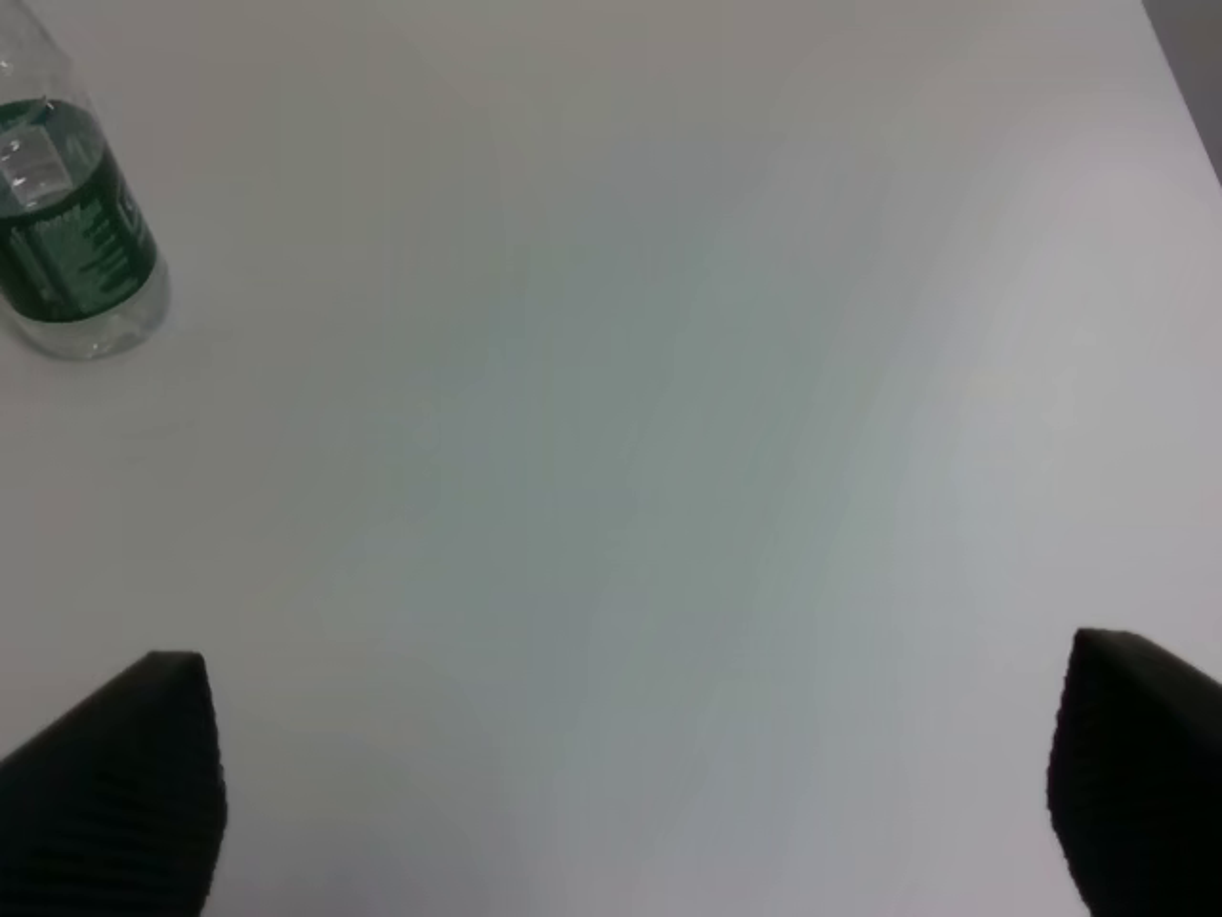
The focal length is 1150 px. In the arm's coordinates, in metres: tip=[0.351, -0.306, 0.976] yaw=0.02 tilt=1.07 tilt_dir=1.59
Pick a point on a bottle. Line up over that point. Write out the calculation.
Bottle: pixel (69, 239)
Going straight down, the gripper lands: below the image
Offset right in the image: about -0.165 m
Offset up in the image: about 0.222 m
Image right, in the arm's axes = (cos(yaw), sin(yaw)) = (cos(0.02), sin(0.02)) = (1.000, 0.020)
Image up, in the arm's axes = (-sin(yaw), cos(yaw)) = (-0.020, 1.000)
Move = offset right * image right + offset up * image up = -0.165 * (1.000, 0.020) + 0.222 * (-0.020, 1.000) = (-0.169, 0.219) m
Goal = tip + move = (0.351, -0.306) + (-0.169, 0.219) = (0.182, -0.087) m
Distance to move = sqrt((-0.169)^2 + 0.219^2) = 0.277 m
Already lined up (within 0.02 m)? 0.277 >= 0.02, so no
